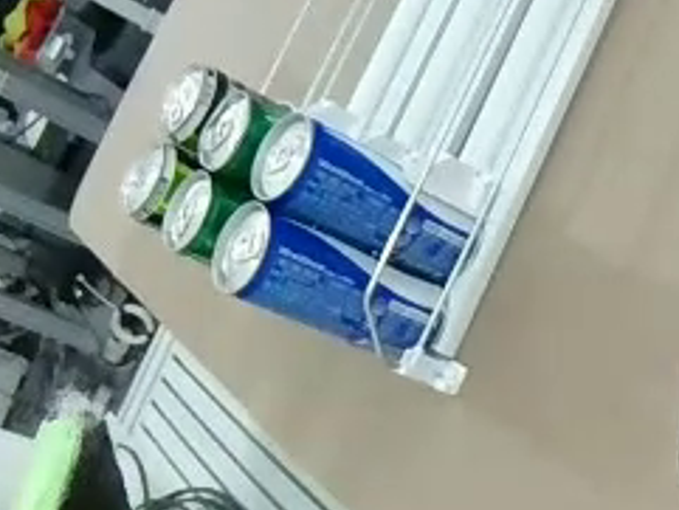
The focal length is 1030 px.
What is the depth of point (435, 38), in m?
0.73
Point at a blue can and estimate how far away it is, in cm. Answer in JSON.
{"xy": [314, 176], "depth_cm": 52.7}
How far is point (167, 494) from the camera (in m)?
1.00
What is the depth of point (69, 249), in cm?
283.8
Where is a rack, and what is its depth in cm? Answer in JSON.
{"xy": [463, 40], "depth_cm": 70.7}
